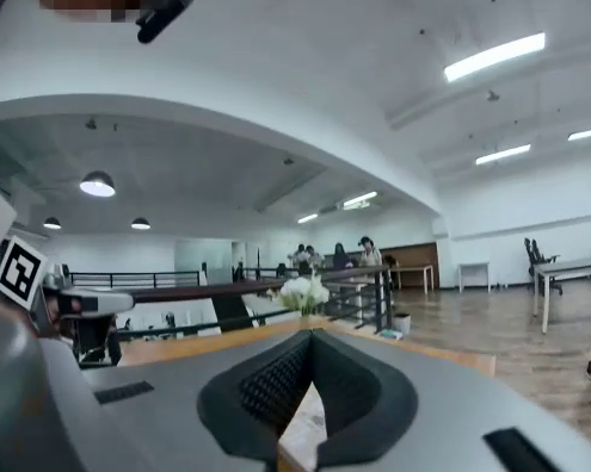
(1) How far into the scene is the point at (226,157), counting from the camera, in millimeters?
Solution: Roughly 4184 mm
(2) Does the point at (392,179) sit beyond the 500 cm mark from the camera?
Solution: No
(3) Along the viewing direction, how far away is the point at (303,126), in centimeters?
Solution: Roughly 162.8 cm
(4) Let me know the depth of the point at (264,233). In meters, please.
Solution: Roughly 7.631 m
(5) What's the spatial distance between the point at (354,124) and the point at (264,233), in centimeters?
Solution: Roughly 600.8 cm
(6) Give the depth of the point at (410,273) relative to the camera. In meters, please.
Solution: Roughly 5.279 m
